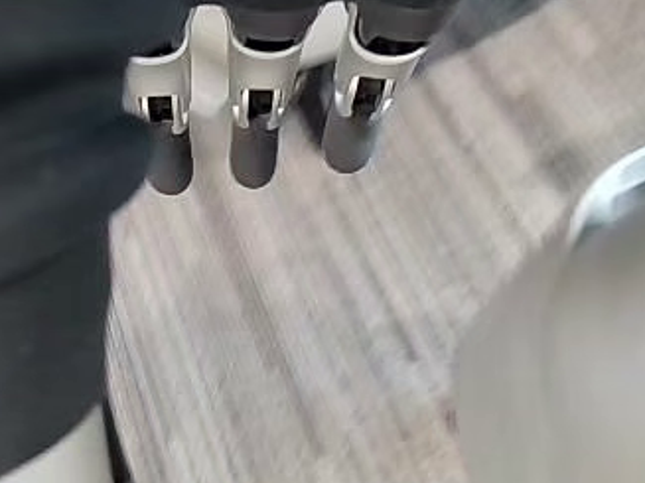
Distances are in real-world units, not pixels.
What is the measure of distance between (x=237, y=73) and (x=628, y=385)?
0.115 metres

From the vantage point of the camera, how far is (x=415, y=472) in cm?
57.1

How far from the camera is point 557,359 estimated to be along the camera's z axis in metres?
0.187

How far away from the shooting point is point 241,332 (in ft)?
2.130

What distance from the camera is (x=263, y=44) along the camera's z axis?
0.121 meters

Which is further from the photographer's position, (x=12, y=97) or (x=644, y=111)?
(x=644, y=111)

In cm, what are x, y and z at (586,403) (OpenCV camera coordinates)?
(6.6, 4.1, 16.7)

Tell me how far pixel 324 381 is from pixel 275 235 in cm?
16.1

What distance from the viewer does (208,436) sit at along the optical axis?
64.4cm

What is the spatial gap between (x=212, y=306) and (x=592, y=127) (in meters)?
0.412

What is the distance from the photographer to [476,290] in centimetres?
57.8

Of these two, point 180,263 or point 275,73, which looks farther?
point 180,263

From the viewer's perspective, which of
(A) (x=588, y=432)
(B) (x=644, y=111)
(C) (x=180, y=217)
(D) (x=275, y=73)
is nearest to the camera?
(D) (x=275, y=73)

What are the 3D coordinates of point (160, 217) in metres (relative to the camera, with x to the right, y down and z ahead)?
(-0.199, -0.029, 0.707)

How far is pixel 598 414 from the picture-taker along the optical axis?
0.163 metres

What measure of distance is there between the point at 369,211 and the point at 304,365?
0.171m

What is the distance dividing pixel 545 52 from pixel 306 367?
1.244ft

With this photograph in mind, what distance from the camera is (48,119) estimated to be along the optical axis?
0.048 meters

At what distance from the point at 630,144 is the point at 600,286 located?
44.5 centimetres

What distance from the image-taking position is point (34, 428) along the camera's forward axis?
0.061m

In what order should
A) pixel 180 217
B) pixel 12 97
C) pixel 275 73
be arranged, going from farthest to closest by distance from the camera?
pixel 180 217 → pixel 275 73 → pixel 12 97

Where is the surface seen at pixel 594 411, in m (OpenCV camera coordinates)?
(0.066, 0.042, 0.164)

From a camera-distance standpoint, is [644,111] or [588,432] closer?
[588,432]
